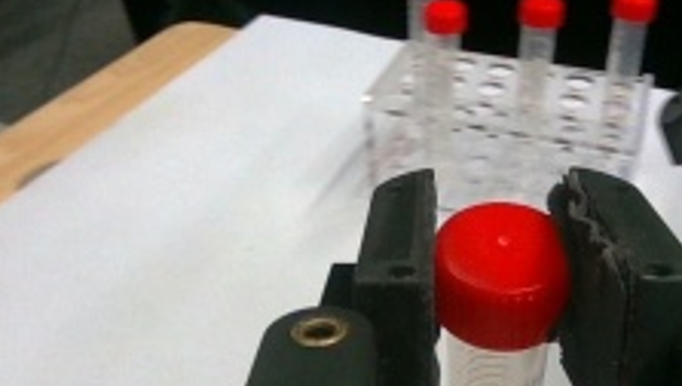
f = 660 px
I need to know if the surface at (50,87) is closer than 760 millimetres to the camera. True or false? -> False.
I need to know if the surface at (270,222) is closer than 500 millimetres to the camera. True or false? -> True.
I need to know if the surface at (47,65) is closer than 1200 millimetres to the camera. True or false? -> False.
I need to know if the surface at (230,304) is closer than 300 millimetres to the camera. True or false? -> False.
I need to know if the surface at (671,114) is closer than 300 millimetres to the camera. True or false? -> True.
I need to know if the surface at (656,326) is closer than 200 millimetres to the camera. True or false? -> True.
